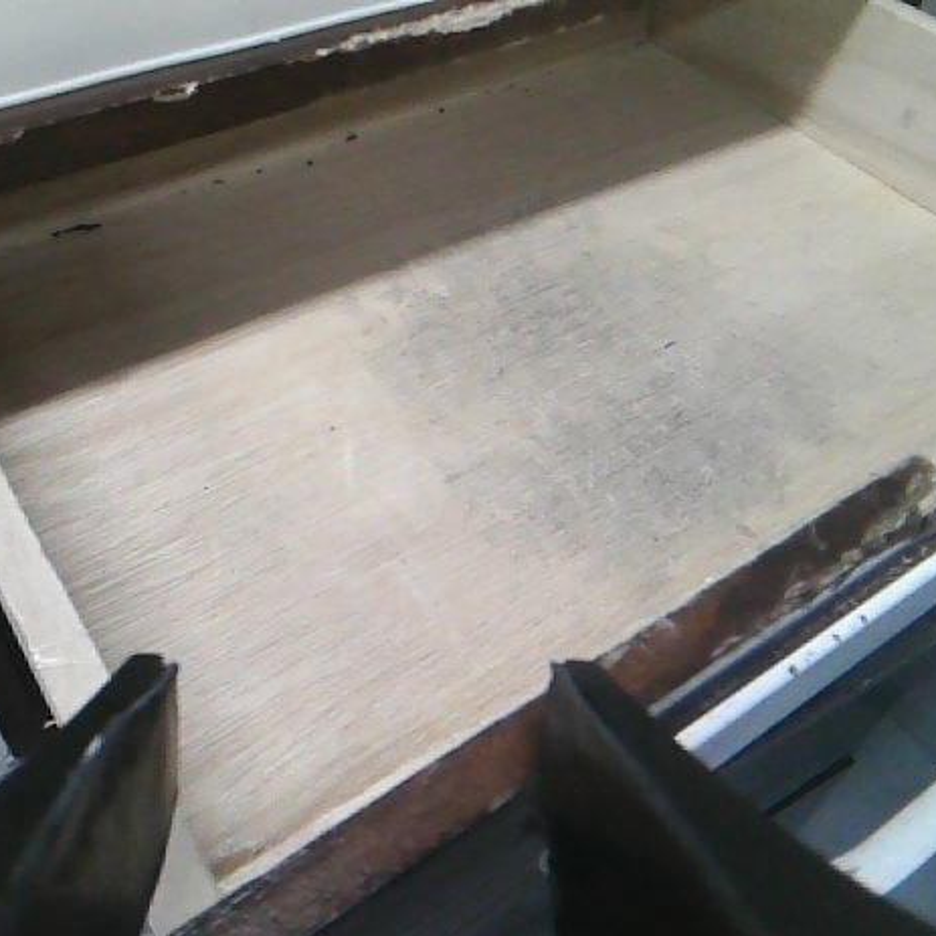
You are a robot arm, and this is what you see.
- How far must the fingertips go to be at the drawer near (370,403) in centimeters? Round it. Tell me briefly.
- Distance from the fingertips to the drawer near (370,403): 16 centimeters.
